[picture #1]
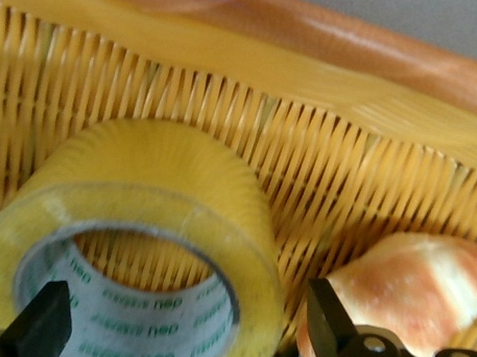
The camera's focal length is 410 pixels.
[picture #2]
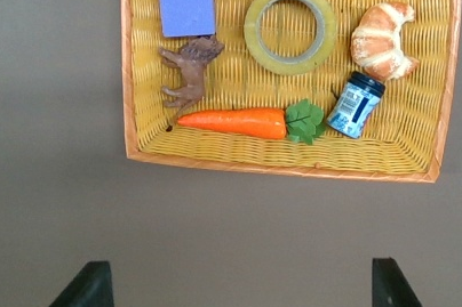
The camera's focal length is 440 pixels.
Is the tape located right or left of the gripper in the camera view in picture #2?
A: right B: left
A
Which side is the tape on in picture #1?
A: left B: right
A
